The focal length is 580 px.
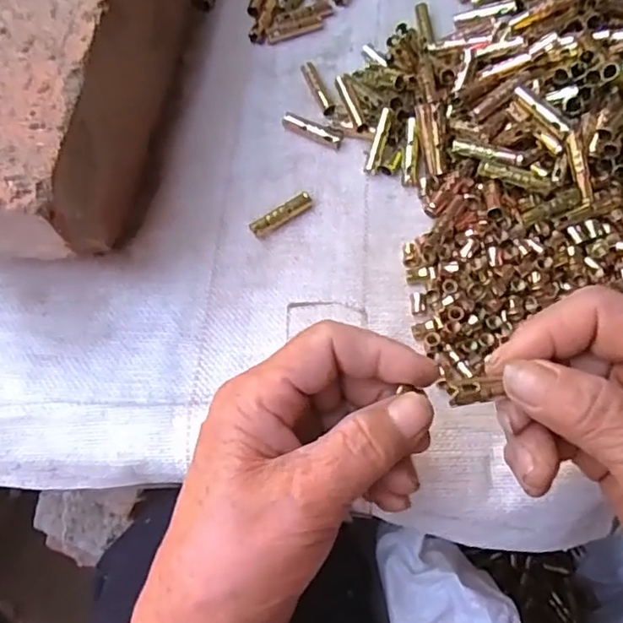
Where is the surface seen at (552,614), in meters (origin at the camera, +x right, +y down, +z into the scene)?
(0.228, 0.286, 0.553)

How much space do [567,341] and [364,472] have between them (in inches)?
3.35

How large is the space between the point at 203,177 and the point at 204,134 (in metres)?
0.034

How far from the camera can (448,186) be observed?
0.337 metres

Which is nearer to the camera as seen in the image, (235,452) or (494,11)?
(235,452)

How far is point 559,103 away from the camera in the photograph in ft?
1.095

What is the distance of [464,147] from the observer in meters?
0.333

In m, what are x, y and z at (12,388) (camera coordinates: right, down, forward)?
(-0.155, 0.040, 0.303)

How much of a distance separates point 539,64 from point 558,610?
483mm

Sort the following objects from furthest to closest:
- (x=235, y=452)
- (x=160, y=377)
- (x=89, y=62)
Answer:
(x=160, y=377) > (x=89, y=62) > (x=235, y=452)

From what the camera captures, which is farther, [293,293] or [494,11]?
[494,11]

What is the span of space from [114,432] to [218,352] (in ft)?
0.215

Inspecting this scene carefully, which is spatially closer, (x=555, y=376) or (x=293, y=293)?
(x=555, y=376)

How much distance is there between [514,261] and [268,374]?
0.553 feet

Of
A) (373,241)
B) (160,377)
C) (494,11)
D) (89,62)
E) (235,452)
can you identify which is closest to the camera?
(235,452)

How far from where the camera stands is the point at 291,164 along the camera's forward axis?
1.195 ft

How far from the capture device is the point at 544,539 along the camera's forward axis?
0.875 ft

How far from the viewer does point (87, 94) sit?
10.60 inches

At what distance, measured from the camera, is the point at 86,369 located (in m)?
0.309

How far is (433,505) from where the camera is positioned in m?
0.278

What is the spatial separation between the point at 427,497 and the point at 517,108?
0.220 metres

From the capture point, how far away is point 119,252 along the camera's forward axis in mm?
342

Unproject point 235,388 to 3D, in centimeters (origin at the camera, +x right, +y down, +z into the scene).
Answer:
(-2.7, 2.7, 20.7)
